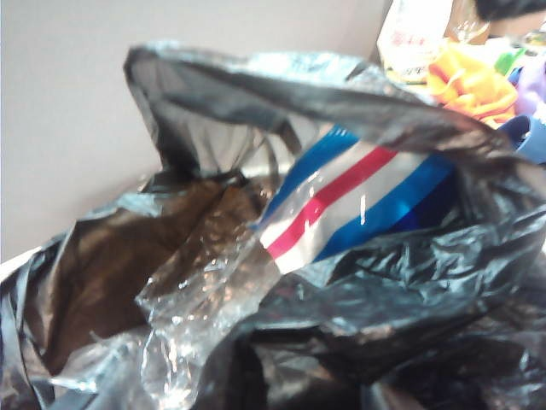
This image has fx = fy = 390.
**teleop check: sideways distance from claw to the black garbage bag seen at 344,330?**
Right by 23 millimeters.

